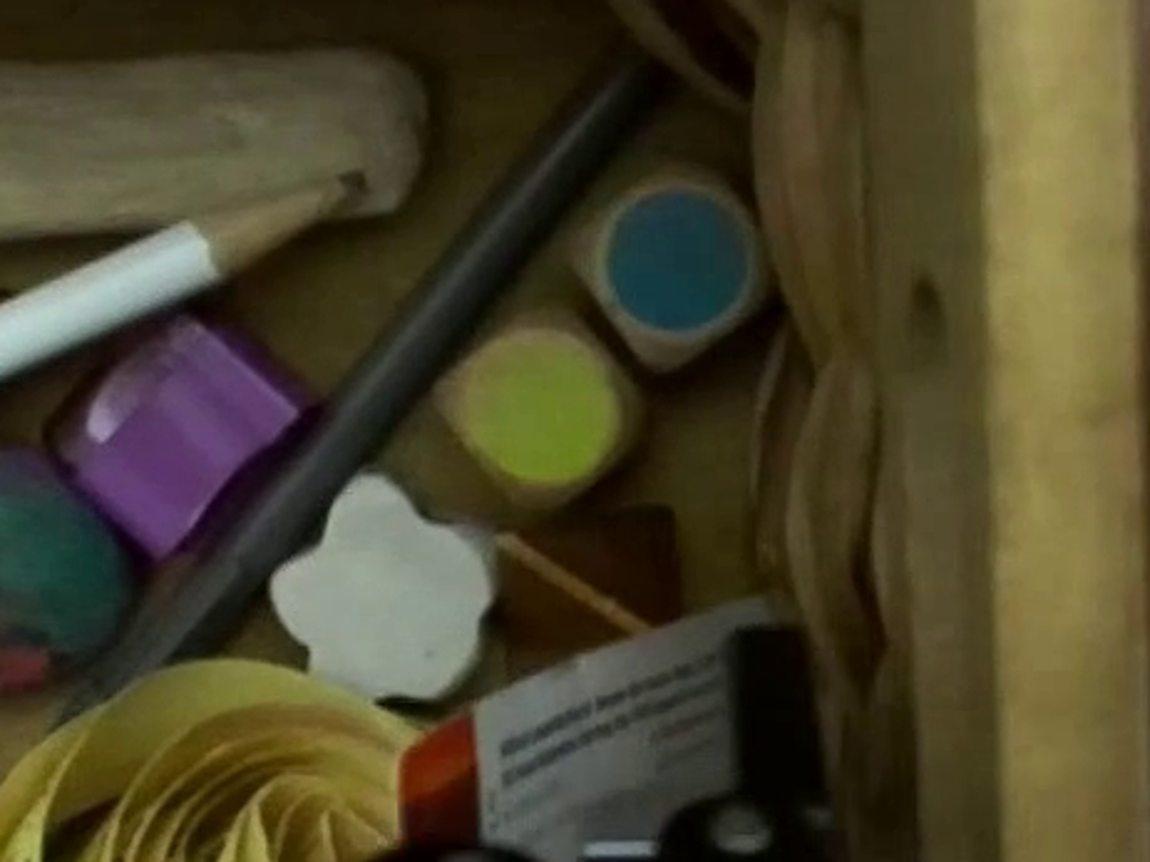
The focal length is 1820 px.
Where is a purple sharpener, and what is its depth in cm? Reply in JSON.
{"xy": [185, 413], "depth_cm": 21.5}
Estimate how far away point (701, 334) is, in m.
0.217
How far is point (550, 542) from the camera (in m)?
0.225
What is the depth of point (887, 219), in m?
0.153
